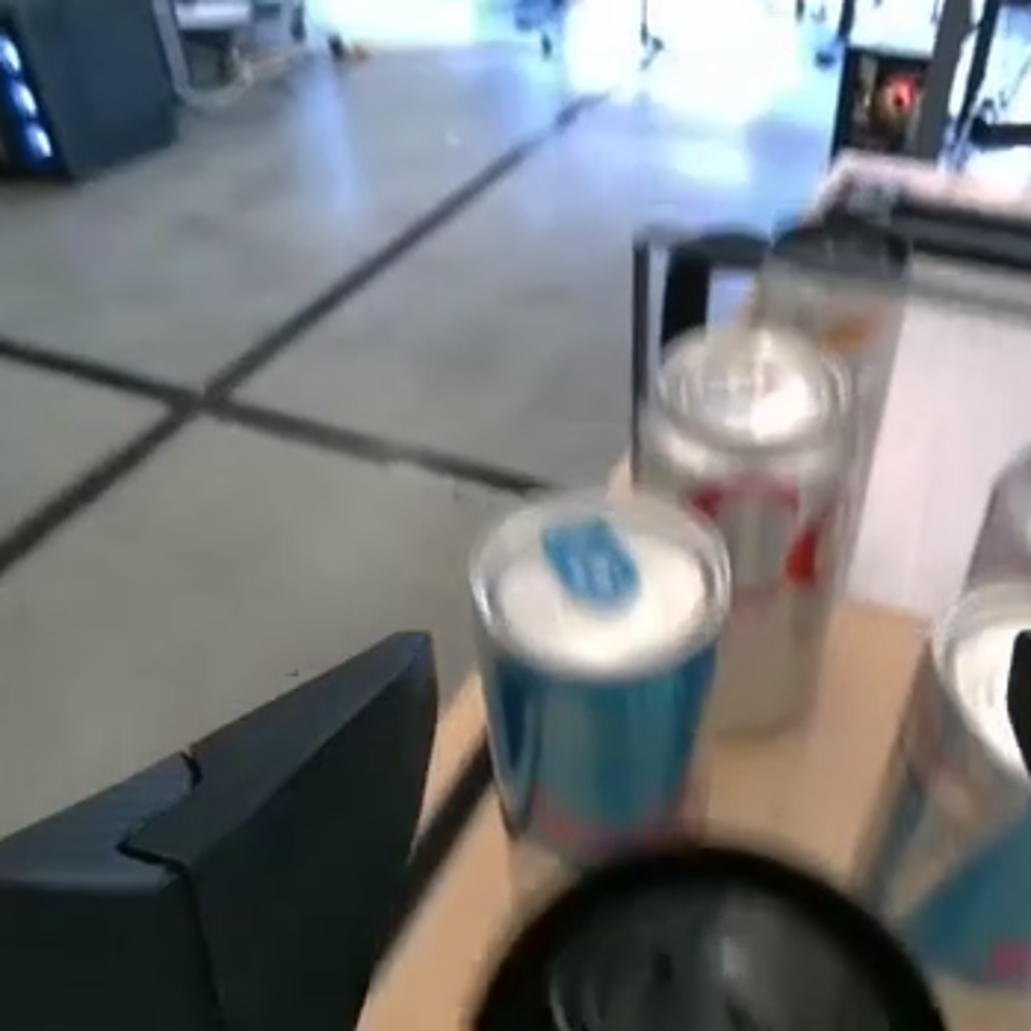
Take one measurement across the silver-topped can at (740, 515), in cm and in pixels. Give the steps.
True size ≈ 12.6 cm
Edges: (727, 731), (752, 330)
Apparent size = √((752 − 727)² + (731 − 330)²) = 402 px
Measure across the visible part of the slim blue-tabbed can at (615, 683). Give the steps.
True size ≈ 4.5 cm
Edges: (486, 698), (712, 672)
Apparent size = √((712 − 486)² + (698 − 672)²) = 227 px
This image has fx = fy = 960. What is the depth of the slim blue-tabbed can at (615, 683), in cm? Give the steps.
Depth = focal length × true size ÷ apparent size = 960 × 4.5 ÷ 227 = 19.0 cm
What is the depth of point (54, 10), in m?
2.393
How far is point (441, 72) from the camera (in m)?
3.598
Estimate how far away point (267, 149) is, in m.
2.946
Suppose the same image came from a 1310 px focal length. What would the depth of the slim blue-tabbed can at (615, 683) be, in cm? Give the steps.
Depth = focal length × true size ÷ apparent size = 1310 × 4.5 ÷ 227 = 26.0 cm
